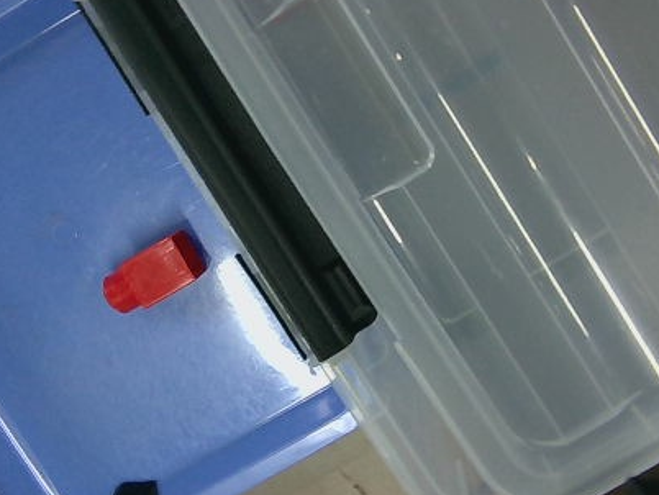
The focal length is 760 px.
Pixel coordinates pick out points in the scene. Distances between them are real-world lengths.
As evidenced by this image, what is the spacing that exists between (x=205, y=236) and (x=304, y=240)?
0.185 metres

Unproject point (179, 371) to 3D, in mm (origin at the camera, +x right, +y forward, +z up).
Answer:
(-98, 500, -81)

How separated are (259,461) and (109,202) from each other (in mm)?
190

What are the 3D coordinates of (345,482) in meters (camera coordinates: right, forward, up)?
(0.010, 0.511, -0.156)

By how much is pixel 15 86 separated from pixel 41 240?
3.87 inches

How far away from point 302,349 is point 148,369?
20.2 centimetres

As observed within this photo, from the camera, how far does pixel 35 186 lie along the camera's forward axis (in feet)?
1.586

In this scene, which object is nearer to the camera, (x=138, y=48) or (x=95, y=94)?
(x=138, y=48)

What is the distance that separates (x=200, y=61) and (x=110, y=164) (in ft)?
0.644

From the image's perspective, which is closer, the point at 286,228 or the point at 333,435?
the point at 286,228

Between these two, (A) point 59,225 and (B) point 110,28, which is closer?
(B) point 110,28

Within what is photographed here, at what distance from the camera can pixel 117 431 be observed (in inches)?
20.02

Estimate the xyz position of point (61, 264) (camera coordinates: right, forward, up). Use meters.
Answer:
(-0.172, 0.491, -0.011)

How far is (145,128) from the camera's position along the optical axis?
474 mm

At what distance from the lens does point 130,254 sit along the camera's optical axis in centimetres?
48.9

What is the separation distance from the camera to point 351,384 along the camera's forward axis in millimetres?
326

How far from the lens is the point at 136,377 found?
50.2 cm

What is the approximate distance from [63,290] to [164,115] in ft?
0.763

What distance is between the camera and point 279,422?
1.641 feet

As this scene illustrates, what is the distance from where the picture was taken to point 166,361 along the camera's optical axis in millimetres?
499

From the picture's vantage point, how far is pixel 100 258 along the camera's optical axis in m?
0.490
